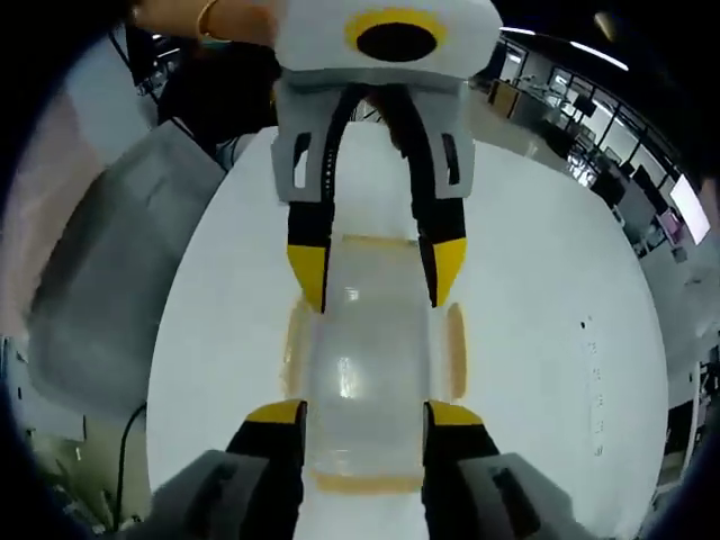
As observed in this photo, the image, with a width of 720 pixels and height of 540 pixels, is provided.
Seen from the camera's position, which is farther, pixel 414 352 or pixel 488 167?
pixel 488 167

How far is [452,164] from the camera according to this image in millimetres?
101

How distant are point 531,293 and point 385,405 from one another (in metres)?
0.242

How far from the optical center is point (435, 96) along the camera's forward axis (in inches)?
3.14

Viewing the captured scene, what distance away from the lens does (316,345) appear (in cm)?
22.0

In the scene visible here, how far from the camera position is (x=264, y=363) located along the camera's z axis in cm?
20.7

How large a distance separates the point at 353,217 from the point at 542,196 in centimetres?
44.9

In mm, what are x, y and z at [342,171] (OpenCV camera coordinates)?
(-31, -191, 351)

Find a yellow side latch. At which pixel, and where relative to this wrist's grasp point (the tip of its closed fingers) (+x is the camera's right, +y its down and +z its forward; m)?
(456, 351), offset (0.085, 0.009, 0.096)

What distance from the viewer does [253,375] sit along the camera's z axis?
7.89 inches

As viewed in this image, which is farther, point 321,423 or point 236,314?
point 236,314

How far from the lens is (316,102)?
79 mm

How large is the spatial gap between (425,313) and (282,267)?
16.6cm

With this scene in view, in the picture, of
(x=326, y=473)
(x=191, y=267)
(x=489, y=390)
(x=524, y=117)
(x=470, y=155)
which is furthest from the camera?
(x=524, y=117)

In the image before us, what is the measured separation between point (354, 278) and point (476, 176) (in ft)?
1.098

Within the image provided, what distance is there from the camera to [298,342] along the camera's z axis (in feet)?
0.721

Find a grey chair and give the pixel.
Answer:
(101, 259)

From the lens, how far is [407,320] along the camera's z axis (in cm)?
23.8

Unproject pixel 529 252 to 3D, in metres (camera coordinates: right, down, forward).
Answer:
(0.261, -0.056, 0.299)
